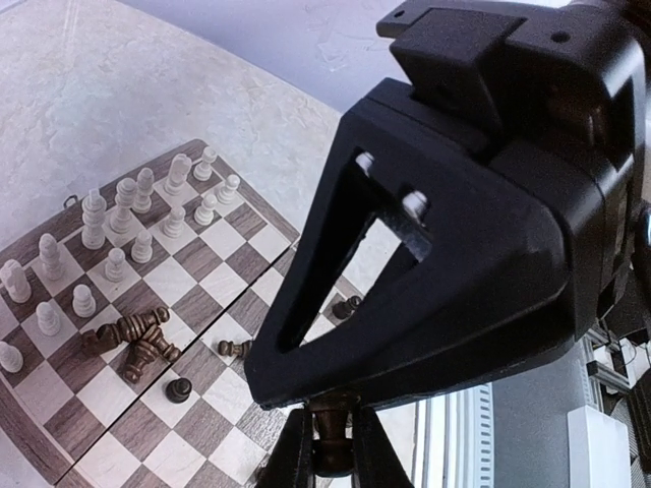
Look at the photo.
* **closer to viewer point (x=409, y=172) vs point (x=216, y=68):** point (x=409, y=172)
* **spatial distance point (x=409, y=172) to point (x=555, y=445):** 584 mm
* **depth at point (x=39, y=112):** 268 mm
